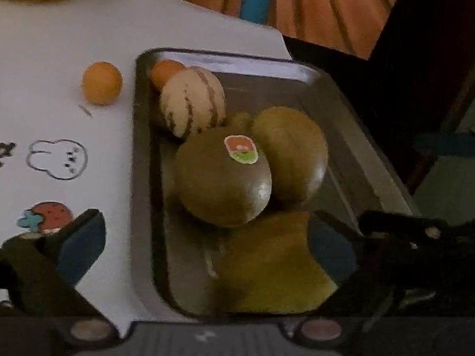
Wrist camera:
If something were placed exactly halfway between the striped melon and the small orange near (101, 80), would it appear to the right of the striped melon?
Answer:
No.
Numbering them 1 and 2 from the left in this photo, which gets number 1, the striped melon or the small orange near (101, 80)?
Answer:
The small orange.
